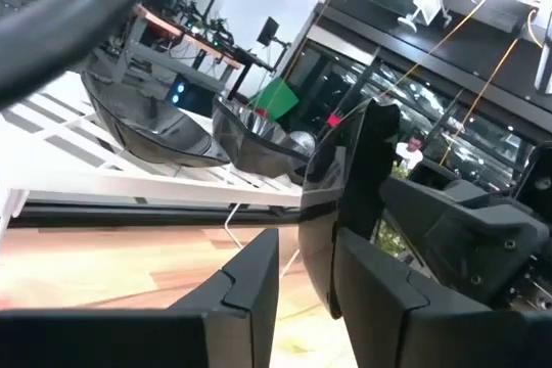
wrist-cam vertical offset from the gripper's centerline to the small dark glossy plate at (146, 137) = 17 millimetres up
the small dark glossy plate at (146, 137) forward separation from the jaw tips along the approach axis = 94 millimetres
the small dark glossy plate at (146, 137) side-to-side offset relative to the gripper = 86 millimetres to the left
